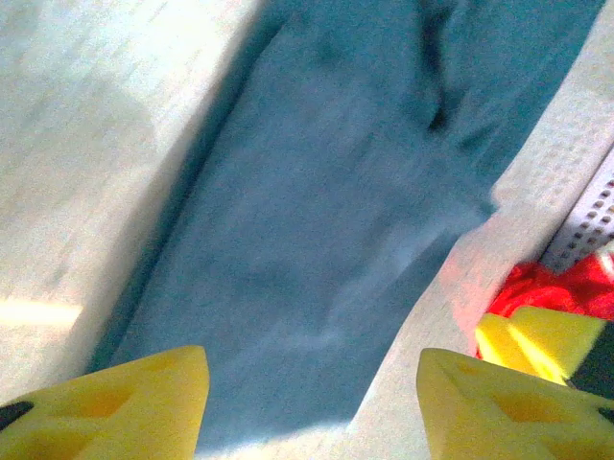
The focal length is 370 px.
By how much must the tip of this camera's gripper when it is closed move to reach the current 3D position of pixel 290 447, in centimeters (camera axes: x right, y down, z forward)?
(-1.4, 13.1, 18.8)

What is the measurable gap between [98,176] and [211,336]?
0.075m

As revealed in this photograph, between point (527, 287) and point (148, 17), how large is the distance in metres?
0.440

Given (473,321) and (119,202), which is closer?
(119,202)

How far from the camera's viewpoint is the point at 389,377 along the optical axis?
0.342 metres

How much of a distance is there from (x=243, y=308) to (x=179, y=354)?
3.04 inches

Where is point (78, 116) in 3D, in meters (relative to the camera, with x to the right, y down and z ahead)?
(-0.067, -0.033, 0.109)

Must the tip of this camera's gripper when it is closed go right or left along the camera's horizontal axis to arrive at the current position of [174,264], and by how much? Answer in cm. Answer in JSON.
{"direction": "left", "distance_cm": 5.0}

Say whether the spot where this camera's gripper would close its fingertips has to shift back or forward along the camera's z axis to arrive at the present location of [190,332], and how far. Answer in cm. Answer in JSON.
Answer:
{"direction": "forward", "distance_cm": 5.4}

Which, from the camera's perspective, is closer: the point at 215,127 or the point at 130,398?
the point at 130,398

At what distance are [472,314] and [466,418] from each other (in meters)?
0.382

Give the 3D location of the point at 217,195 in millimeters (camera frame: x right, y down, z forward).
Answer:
(-33, -13, 140)

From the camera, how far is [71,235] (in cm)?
12.2

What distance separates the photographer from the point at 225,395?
0.177 meters

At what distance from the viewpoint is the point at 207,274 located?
14.6 centimetres

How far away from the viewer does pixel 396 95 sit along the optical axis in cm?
17.9

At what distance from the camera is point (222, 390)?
0.172 m

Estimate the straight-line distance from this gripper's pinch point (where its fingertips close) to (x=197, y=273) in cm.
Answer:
6.8

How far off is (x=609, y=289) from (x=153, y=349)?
469mm

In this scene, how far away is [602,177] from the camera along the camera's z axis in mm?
456

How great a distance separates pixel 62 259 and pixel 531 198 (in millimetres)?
394

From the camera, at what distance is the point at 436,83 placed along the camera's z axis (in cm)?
19.2

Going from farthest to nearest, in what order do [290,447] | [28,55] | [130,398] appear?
[290,447] → [28,55] → [130,398]

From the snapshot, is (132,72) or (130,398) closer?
(130,398)

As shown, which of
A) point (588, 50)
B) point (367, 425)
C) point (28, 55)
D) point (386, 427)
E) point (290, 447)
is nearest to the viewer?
point (28, 55)

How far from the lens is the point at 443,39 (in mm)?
180

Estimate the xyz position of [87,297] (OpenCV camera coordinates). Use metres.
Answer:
(-0.080, 0.025, 0.135)
